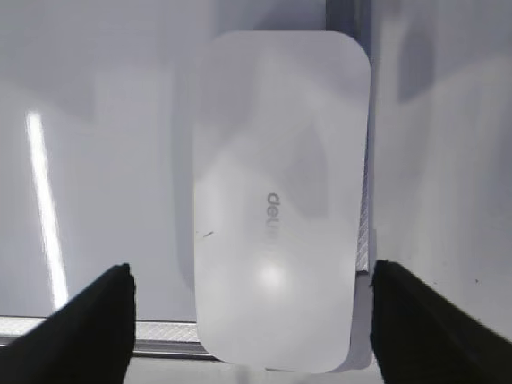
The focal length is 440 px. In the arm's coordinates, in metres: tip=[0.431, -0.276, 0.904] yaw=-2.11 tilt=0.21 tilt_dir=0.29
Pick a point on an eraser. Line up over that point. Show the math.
Eraser: at (276, 198)
Spot straight below the gripper: (266, 236)
Offset right in the picture ≈ 0.003 m
Offset up in the picture ≈ 0.015 m
Picture right, in the arm's axes = (cos(yaw), sin(yaw)) = (cos(-2.11), sin(-2.11)) = (-0.513, -0.858)
Picture up, in the arm's axes = (-sin(yaw), cos(yaw)) = (0.858, -0.513)
Move = offset right * picture right + offset up * picture up = 0.003 * (-0.513, -0.858) + 0.015 * (0.858, -0.513) = (0.011, -0.010) m
New position = tip + move = (0.431, -0.276) + (0.011, -0.010) = (0.442, -0.286) m
Length of the move = sqrt(0.011^2 + (-0.010)^2) = 0.015 m
Lined up before the move (within 0.02 m)? 0.015 < 0.02, so yes
